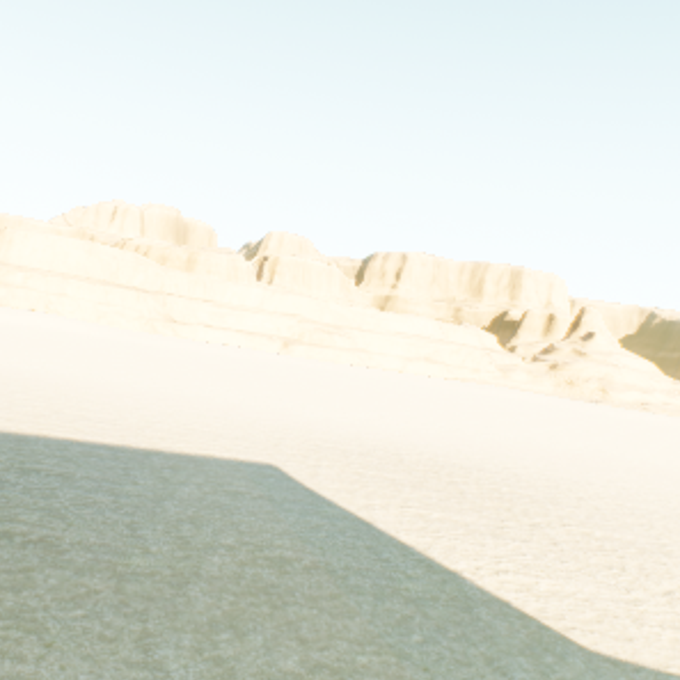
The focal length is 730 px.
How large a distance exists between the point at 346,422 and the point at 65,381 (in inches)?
431

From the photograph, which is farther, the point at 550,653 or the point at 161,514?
the point at 161,514

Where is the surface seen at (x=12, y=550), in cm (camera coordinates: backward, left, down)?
(-870, 399, 255)

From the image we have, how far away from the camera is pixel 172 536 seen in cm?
1047

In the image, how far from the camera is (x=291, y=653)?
7492mm

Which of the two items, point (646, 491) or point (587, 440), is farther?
point (587, 440)

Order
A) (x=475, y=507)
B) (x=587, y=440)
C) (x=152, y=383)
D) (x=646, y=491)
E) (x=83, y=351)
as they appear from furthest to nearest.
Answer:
(x=83, y=351)
(x=587, y=440)
(x=152, y=383)
(x=646, y=491)
(x=475, y=507)

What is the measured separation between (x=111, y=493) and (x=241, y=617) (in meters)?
4.91

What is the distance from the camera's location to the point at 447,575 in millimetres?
11172

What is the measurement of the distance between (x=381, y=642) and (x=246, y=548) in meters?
2.98

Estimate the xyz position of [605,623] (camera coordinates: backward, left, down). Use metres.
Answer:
(-10.38, -3.42, 3.72)

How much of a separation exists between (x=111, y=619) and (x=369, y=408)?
30.2 metres

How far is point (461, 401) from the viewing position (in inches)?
2253

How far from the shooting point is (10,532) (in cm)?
933

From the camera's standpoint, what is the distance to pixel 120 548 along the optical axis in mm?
9549

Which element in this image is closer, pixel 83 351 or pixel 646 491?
pixel 646 491

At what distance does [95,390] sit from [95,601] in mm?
18866

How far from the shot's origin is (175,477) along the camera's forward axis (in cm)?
1423

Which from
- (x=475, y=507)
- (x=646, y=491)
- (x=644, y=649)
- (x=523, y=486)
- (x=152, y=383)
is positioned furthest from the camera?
(x=152, y=383)

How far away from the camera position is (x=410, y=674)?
7.59m

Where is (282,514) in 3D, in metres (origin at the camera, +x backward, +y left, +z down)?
(-12.97, 1.07, 3.02)

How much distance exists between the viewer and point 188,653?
7.02 m

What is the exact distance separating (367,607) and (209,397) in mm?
21435
